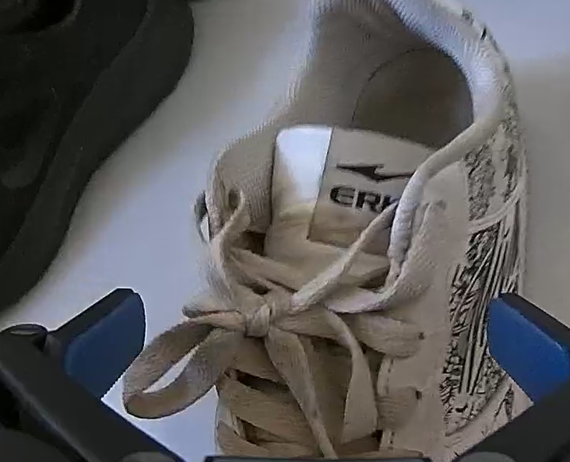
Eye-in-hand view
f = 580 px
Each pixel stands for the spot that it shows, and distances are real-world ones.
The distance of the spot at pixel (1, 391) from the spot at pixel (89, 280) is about 245 mm.
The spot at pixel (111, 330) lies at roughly 112 mm from the camera.
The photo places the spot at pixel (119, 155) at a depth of 356 mm.
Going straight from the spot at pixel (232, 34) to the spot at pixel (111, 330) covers 294 mm.
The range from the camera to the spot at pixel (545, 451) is 62 mm.
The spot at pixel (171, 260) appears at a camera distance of 303 mm.
